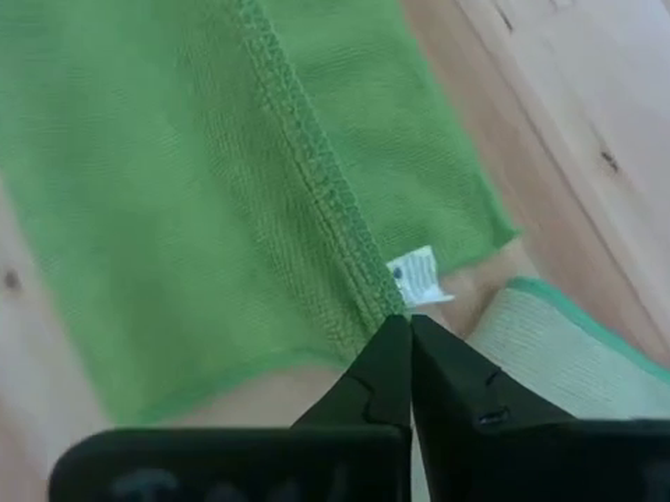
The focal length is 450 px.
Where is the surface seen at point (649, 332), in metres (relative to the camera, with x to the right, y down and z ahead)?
(0.132, 0.034, 0.181)

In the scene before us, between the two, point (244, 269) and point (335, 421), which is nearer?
point (335, 421)

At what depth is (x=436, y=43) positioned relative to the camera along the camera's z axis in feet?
0.615

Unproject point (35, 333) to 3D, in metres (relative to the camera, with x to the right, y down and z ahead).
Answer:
(-0.097, 0.027, 0.152)

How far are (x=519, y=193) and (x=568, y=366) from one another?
0.071 metres

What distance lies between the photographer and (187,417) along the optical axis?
0.503 ft

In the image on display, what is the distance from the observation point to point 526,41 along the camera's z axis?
7.62 inches

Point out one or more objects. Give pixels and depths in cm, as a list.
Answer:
- white tag (418,276): 17.0 cm

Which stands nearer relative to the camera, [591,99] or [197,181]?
[197,181]

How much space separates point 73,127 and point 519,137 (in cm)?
17.1

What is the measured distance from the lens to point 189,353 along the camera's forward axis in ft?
0.511

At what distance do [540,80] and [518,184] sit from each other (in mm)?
50

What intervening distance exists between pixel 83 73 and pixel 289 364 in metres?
0.126

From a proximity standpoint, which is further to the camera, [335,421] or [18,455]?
[18,455]

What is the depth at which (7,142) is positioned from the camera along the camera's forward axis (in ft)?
0.522

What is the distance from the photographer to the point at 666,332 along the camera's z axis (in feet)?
0.597

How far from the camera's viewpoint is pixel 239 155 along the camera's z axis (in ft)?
0.542

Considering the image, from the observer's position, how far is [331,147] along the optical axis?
173mm
